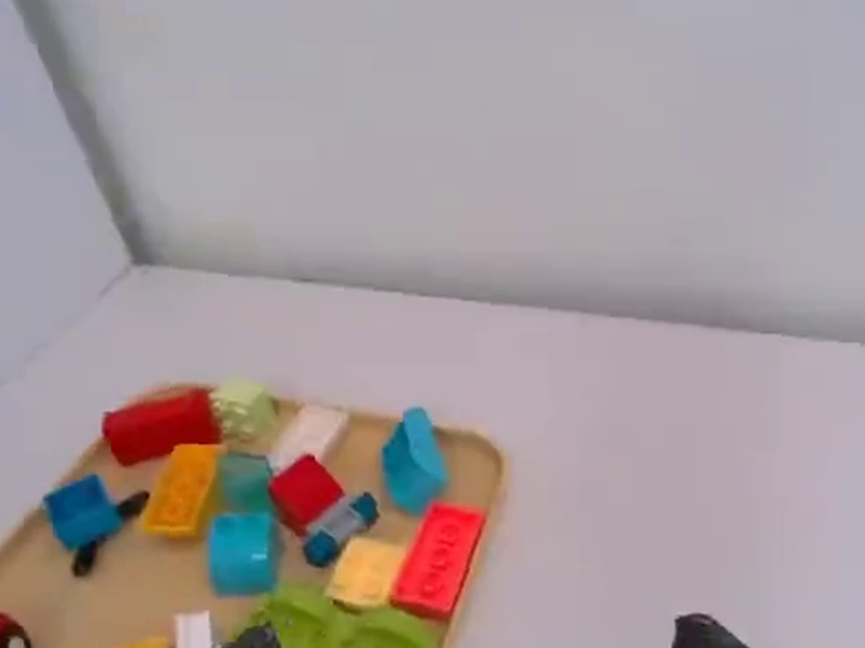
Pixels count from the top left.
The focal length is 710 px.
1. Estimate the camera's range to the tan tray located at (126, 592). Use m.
approximately 0.386 metres
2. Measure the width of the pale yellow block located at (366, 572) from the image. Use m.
approximately 0.032 metres
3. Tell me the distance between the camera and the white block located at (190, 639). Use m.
approximately 0.318 metres
